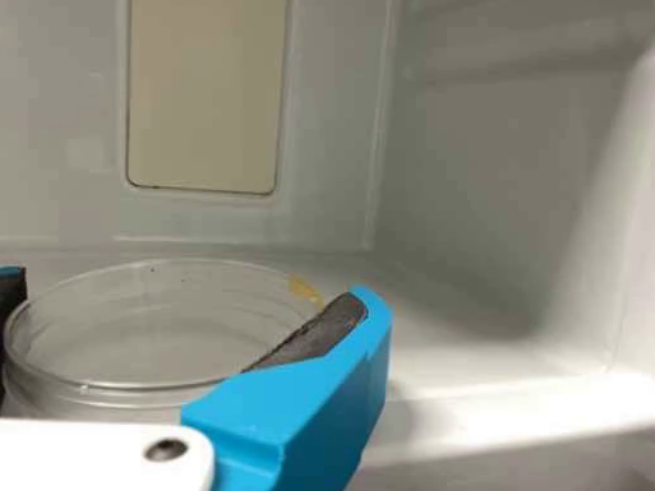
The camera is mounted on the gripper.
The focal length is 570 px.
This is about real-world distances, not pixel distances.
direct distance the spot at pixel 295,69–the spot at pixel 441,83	0.11 m.
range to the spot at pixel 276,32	0.40 m.
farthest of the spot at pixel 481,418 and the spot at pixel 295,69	The spot at pixel 295,69.
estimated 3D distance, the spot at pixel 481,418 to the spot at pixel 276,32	0.31 m.
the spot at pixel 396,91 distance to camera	0.42 m.
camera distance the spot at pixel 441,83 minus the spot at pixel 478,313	0.07 m.
